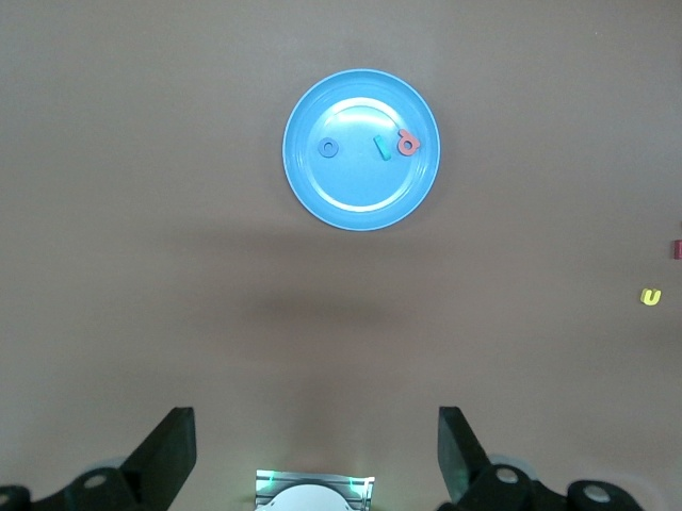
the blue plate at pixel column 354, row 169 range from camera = 21.2 in.
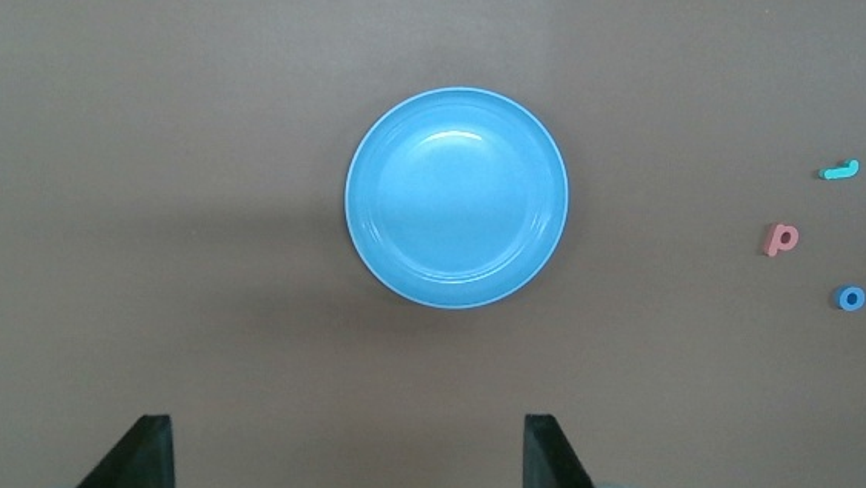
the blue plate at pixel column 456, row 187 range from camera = 21.3 in.
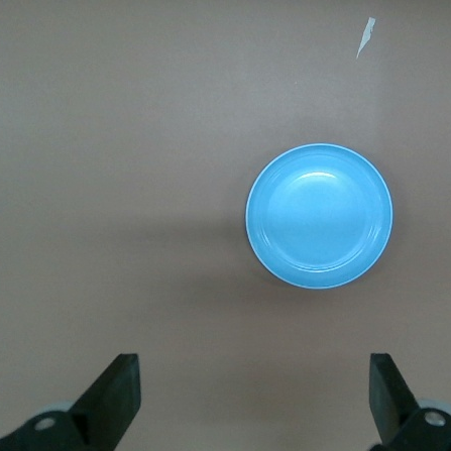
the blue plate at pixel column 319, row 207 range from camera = 21.2 in.
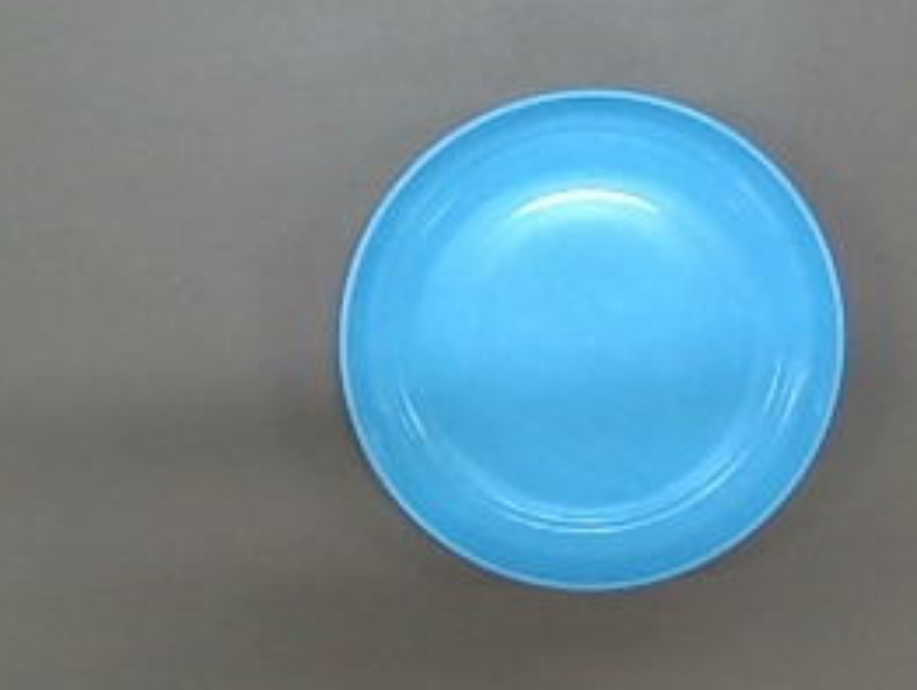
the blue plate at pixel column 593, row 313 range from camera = 21.5 in.
